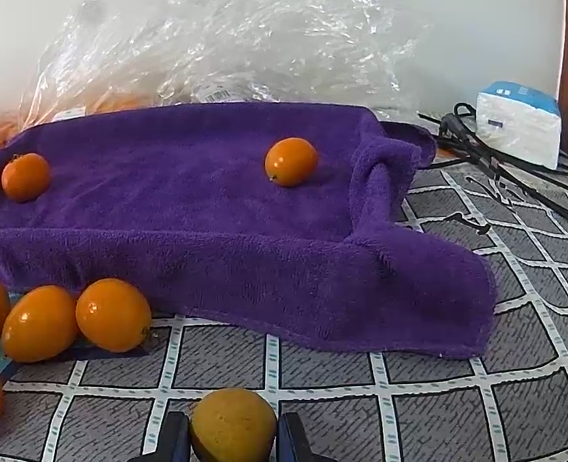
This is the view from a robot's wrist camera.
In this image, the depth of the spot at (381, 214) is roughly 18.1 centimeters.
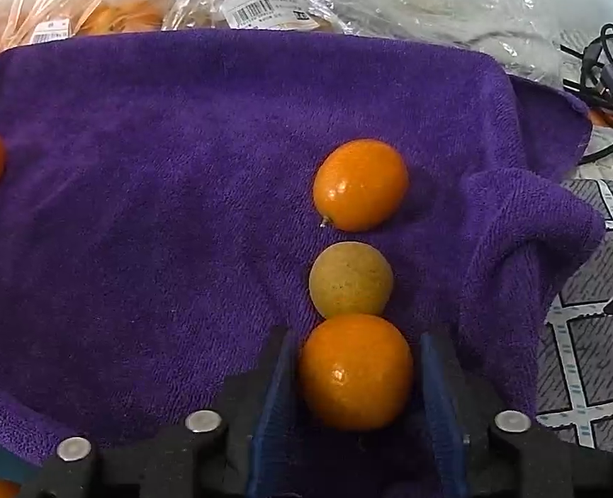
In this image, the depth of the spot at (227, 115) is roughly 21.3 centimeters.
